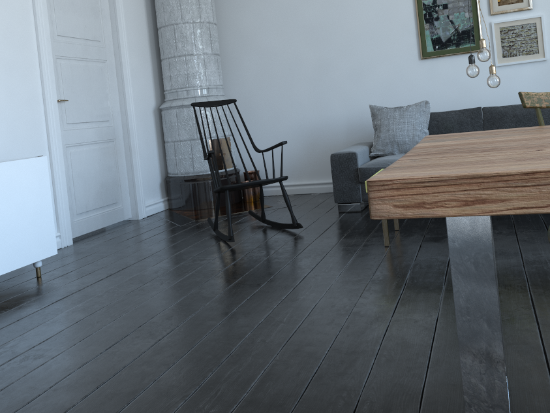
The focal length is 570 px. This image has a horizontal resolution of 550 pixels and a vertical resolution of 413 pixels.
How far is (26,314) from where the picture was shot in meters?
2.89

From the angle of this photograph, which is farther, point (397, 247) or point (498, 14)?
point (498, 14)

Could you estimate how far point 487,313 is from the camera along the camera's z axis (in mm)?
1129

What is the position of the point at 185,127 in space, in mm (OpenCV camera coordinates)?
(-868, -767, 5528)

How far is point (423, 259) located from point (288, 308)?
0.91 metres

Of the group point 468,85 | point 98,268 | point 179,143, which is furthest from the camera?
point 179,143

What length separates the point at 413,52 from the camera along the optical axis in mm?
5320

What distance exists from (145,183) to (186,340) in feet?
11.3

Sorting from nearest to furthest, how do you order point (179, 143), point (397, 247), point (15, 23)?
1. point (397, 247)
2. point (15, 23)
3. point (179, 143)

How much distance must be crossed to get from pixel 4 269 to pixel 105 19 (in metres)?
2.74

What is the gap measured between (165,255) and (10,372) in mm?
1656

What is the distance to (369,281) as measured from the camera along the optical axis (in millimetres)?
2798

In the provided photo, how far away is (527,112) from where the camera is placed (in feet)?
15.5

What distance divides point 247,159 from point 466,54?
2.43 metres

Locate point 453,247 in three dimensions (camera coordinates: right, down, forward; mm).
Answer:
(344, 78, 1127)

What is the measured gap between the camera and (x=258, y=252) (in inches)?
143

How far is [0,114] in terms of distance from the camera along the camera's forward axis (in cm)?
391

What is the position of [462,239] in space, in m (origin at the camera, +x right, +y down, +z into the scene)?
(0.36, 0.06, 1.12)

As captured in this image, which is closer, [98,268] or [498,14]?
[98,268]

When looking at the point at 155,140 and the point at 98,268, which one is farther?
the point at 155,140

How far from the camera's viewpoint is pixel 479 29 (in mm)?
5067

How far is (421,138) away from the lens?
4.77 meters

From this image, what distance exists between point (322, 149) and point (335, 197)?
126cm
